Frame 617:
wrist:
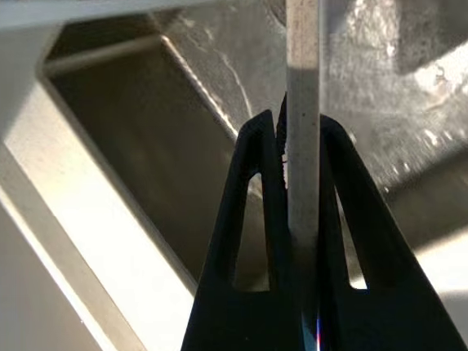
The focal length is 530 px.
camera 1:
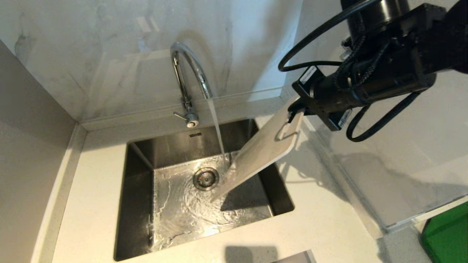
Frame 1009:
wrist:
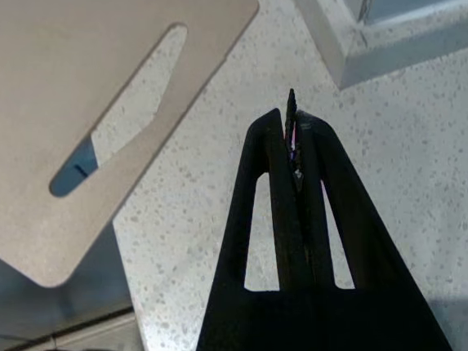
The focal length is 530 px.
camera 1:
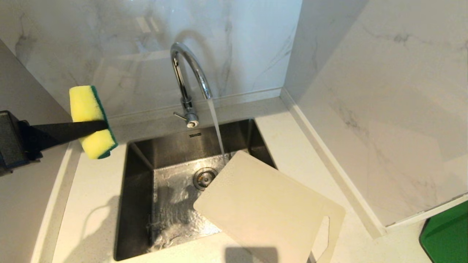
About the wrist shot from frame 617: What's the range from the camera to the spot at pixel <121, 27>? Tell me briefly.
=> It's about 733mm away.
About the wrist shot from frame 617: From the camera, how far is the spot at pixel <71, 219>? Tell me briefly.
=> Maybe 820mm.
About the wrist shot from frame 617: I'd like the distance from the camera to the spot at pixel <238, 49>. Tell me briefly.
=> Roughly 730mm from the viewpoint.
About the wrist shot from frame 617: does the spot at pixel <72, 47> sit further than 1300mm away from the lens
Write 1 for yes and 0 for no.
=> 0
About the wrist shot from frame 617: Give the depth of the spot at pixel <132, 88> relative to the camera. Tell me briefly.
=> The camera is 761mm from the spot at pixel <132, 88>.
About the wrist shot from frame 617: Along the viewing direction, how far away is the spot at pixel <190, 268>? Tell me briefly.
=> I'd say 686mm.
